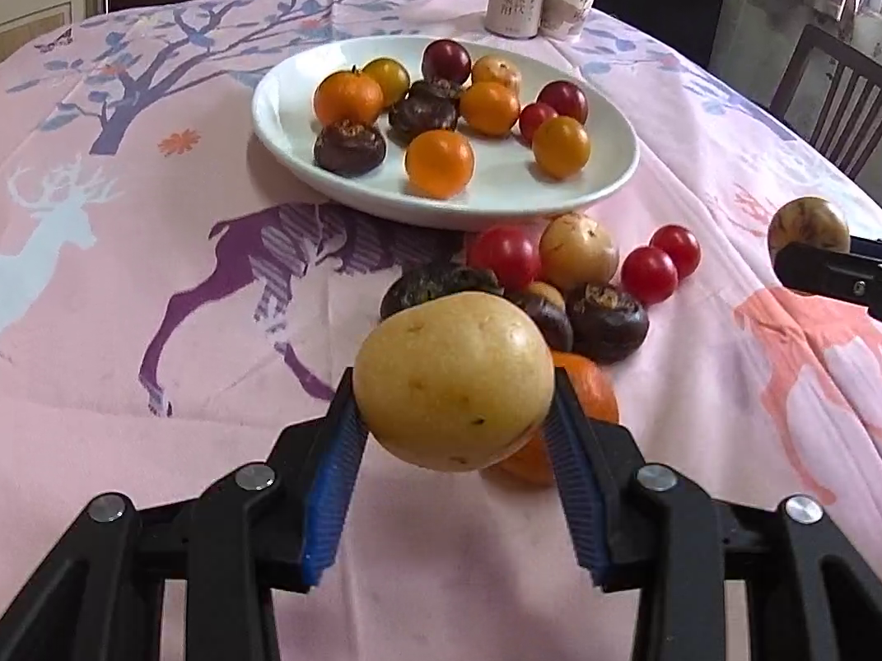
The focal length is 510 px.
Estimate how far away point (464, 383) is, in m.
0.092
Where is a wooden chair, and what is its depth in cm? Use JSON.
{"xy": [857, 119], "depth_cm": 73.5}
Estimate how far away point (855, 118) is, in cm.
73.0
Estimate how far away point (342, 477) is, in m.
0.085
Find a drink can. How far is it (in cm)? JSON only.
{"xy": [517, 0], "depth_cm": 53.3}
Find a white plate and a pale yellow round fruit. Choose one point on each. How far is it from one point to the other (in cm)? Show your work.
White plate: at (297, 78), depth ≈ 34.3 cm
Pale yellow round fruit: at (445, 366), depth ≈ 9.3 cm
Difference in the image plane ≈ 18.9 cm
Depth difference = 34.3 − 9.3 = 25.0 cm
Straight-line distance = √(difference in the image plane² + depth difference²) = √(18.9² + 25.0²) = 31.3 cm
